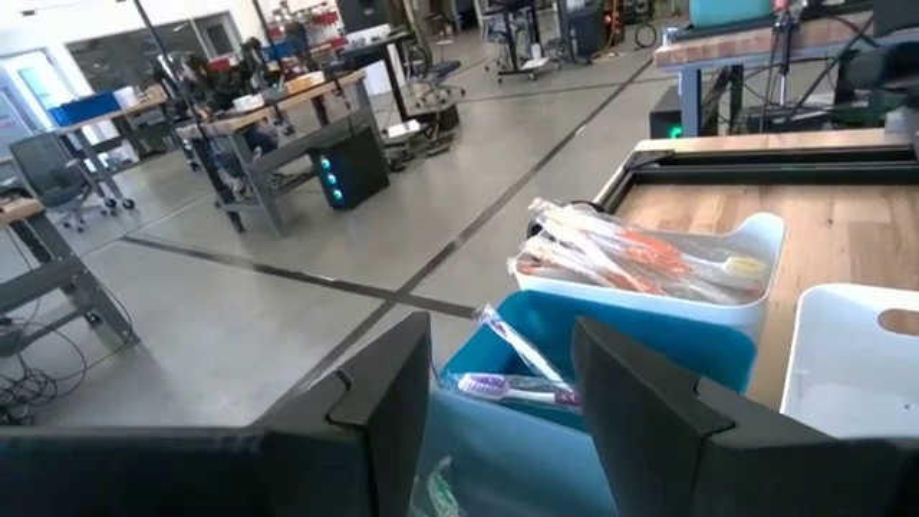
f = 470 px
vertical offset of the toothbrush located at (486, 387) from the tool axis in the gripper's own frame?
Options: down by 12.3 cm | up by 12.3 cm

down by 12.3 cm

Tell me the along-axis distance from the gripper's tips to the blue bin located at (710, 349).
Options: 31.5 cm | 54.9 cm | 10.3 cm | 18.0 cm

18.0 cm

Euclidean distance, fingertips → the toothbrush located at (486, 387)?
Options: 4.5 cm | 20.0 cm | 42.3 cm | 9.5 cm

20.0 cm

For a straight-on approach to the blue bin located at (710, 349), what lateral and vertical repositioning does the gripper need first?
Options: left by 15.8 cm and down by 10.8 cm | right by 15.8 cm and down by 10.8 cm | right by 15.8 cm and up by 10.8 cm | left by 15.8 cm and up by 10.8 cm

right by 15.8 cm and down by 10.8 cm

